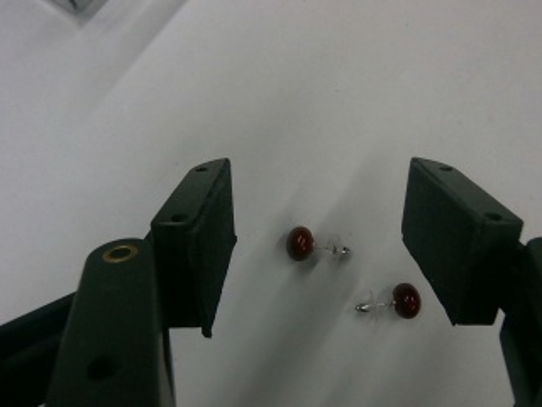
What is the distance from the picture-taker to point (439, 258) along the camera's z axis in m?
0.08

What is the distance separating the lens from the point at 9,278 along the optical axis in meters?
0.13

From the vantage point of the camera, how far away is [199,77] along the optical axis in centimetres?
14.5

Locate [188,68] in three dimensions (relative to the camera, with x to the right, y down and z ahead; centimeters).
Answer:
(-3.2, -5.3, 14.6)

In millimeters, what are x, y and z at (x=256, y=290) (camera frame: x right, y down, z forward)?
(-5, 30, 126)

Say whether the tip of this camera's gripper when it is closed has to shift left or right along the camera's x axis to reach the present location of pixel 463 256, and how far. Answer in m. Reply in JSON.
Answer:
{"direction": "right", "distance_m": 0.022}

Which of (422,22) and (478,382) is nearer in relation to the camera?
(478,382)

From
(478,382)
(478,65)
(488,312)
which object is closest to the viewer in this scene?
(488,312)

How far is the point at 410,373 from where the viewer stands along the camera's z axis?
0.386 ft

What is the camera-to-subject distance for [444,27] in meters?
0.14

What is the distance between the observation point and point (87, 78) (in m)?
0.15

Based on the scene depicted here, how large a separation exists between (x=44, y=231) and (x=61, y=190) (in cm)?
1.5

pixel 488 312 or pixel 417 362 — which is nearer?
pixel 488 312

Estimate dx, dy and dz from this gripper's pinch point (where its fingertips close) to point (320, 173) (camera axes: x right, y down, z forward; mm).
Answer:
(1, -13, 23)

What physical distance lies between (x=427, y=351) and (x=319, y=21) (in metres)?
0.13

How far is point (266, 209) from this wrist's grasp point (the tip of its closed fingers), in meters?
0.03

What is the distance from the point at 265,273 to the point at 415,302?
0.166ft

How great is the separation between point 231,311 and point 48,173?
84mm

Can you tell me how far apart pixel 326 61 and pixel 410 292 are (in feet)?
0.30

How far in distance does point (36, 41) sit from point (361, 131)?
134mm

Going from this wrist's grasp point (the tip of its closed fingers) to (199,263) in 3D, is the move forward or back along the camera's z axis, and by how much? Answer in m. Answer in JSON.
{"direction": "back", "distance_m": 0.035}

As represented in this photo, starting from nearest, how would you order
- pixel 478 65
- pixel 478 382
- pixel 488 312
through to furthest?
pixel 488 312 < pixel 478 382 < pixel 478 65

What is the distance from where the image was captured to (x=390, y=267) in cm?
12.5

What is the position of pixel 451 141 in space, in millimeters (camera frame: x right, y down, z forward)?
(68, -23, 133)

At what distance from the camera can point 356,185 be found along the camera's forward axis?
132 mm

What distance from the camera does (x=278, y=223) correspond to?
0.430 feet
